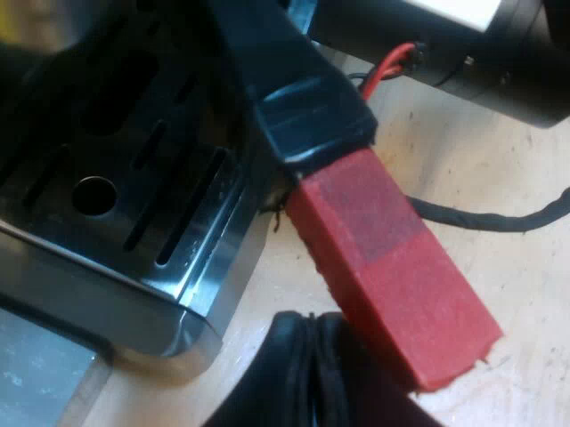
Prompt: Distance of the drip tray at [134, 178] from the lens in inches? Roughly is fine. Digits only.
Response: 10

Prompt: Find the depth of the point at [550, 390]. (in inches) Roughly is fine. Digits only.
Response: 12

Prompt: Which one is deeper in the image, the point at [142, 351] or the point at [460, 238]?
Response: point at [460, 238]

Prompt: how far away is the point at [468, 63] from the camera in this shot
(in inches) Roughly is fine. Digits only.
Response: 8

